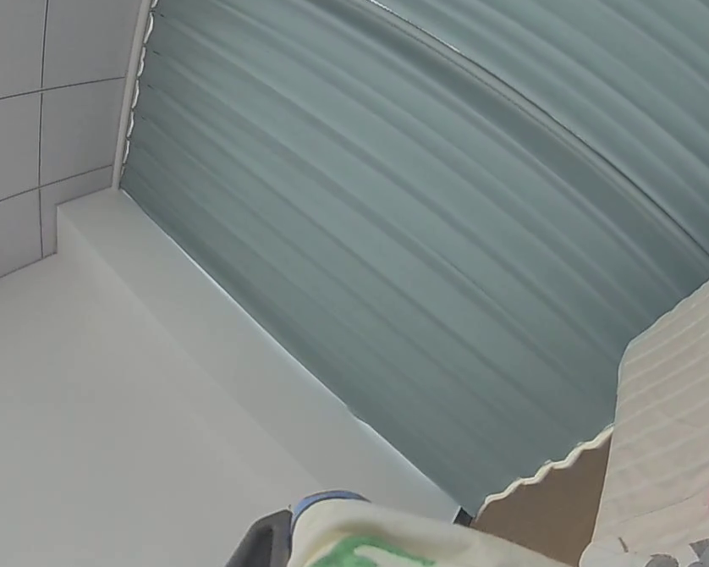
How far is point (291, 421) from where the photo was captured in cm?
211.8

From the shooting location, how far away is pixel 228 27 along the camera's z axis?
1.730 meters

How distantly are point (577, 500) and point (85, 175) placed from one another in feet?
9.958

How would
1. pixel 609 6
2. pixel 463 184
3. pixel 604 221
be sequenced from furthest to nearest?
pixel 463 184 > pixel 604 221 > pixel 609 6

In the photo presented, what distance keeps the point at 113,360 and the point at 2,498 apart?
938 millimetres

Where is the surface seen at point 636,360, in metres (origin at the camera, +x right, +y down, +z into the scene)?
(0.802, 0.213, 1.136)

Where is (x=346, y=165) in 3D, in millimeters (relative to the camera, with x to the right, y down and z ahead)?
(-27, -486, 1780)

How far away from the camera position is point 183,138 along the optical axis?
2.149m

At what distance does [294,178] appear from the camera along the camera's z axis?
193.6 centimetres

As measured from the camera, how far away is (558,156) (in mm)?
1355

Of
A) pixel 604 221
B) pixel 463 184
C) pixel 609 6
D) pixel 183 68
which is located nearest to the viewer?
pixel 609 6

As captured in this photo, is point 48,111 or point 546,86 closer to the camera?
point 546,86

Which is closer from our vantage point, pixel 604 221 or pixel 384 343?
pixel 604 221

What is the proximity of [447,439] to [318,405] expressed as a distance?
68.1 centimetres

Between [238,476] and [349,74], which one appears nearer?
[349,74]

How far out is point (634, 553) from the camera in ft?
2.030

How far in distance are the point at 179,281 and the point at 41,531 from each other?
4.858ft

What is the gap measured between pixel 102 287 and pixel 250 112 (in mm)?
1345

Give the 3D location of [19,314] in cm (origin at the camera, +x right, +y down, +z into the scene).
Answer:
(-190.6, 17.7, 205.4)

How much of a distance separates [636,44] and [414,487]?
213.2cm

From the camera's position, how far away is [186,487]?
1.945 meters

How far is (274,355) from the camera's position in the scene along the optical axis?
232.6 centimetres

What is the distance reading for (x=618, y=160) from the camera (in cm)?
126.8
